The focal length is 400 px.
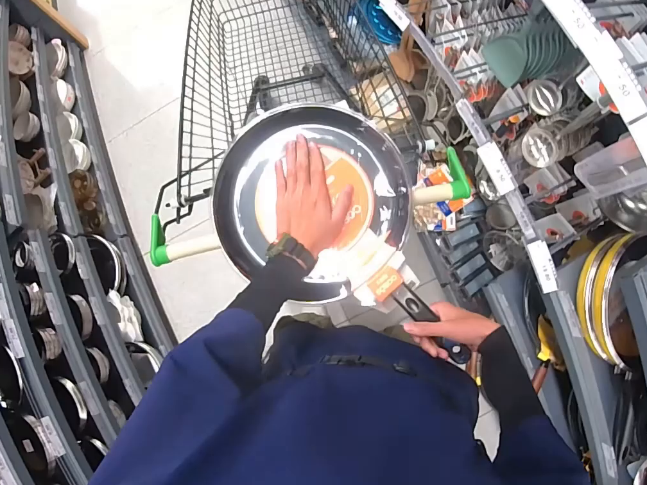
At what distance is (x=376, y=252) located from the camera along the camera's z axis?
0.597 meters

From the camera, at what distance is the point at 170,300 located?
1632 mm

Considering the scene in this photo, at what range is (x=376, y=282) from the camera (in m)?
0.554

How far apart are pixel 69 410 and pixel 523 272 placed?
4.272 feet

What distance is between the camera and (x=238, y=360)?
43.6 cm

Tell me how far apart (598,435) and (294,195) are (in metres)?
0.814

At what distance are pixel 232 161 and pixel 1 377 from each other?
874 mm

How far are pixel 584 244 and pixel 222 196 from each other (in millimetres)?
958

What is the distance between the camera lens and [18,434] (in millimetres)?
723

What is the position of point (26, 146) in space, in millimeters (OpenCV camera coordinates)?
(-1242, -440, 1291)

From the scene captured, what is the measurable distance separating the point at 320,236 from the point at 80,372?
2.918ft

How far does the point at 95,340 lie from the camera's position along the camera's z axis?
3.831 feet

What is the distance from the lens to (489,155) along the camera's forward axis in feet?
2.342

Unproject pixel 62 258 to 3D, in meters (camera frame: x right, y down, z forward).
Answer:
(-0.929, 0.033, 1.193)

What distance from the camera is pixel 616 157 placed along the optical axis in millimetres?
474

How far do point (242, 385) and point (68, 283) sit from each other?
3.648 feet

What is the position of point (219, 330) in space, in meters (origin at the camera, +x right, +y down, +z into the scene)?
(-0.120, 0.100, 0.438)

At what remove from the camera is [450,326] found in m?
0.501
